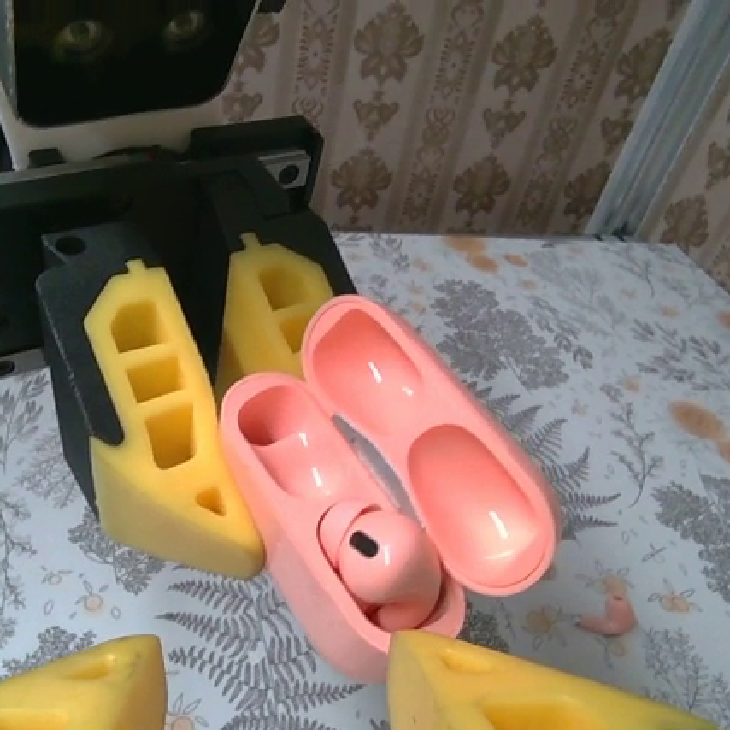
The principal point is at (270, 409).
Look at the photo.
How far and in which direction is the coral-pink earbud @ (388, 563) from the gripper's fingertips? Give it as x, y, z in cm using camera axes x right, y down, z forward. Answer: (1.7, -1.3, 0.7)
